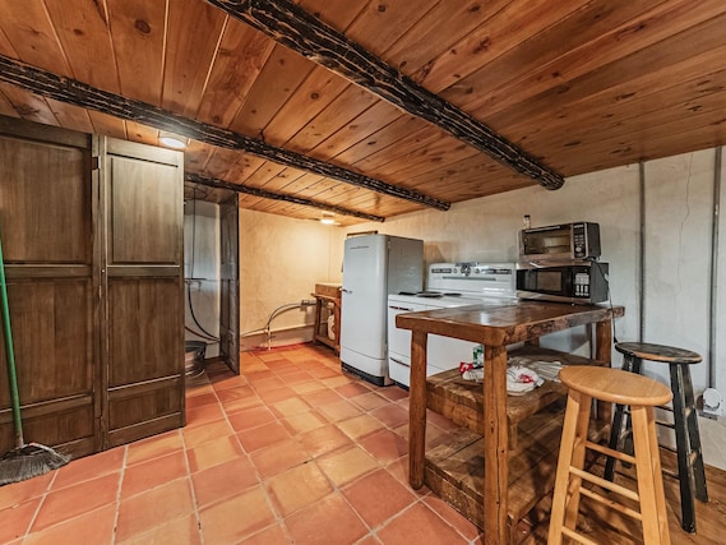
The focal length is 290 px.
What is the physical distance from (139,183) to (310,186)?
1.38 meters

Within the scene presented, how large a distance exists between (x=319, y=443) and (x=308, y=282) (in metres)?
3.09

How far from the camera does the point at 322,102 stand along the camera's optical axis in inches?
59.2

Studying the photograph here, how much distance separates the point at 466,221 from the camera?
3.21m

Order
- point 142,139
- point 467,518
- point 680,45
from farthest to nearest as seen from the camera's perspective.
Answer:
point 142,139 > point 467,518 > point 680,45

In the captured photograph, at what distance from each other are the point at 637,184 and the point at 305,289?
165 inches

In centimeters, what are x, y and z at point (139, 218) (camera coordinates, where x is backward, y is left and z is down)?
(-206, 151, -36)

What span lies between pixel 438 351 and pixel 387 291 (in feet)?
2.66

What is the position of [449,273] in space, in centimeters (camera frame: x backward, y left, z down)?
(-309, -97, 2)

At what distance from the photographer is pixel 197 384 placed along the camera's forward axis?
3050mm

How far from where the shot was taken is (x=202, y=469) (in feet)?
5.81

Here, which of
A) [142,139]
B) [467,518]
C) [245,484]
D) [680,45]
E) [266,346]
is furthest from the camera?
[266,346]

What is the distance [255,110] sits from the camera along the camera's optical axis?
162cm

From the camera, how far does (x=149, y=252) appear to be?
209 cm

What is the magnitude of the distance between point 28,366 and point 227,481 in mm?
1341

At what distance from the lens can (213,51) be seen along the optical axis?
46.8 inches

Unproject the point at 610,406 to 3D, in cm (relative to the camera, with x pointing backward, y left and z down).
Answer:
(-191, -174, 94)

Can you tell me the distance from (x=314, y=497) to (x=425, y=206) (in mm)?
2848

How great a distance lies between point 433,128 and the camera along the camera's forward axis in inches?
66.8

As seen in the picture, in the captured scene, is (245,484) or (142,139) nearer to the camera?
(245,484)

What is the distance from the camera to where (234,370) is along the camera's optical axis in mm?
3365

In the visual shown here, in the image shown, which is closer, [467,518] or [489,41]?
[489,41]

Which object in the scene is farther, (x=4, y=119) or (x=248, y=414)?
(x=248, y=414)
